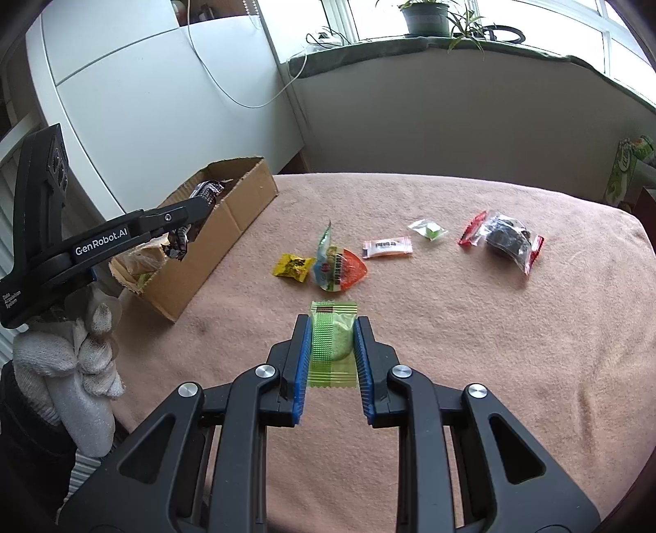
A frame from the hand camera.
Q: The orange-and-green packet @ [338, 269] is how far from the camera (inches)?
A: 8.9 in.
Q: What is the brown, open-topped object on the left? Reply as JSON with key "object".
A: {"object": "cardboard box"}
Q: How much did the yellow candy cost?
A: Can't tell from the photo.
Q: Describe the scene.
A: Several small wrapped snacks lie on a surface covered with a pinkish-beige cloth, with an open cardboard box at the left. A black gripper reaches in from the bottom around a green packet, while a gloved hand and another black gripper labelled GenrobotAI are at the left. Behind are white cabinet-like panels and a window with a potted plant on the sill.
Q: Let me check the distance from the surface at [399, 358] to the box @ [230, 222]. Use inches.
A: It's about 9.9 in.
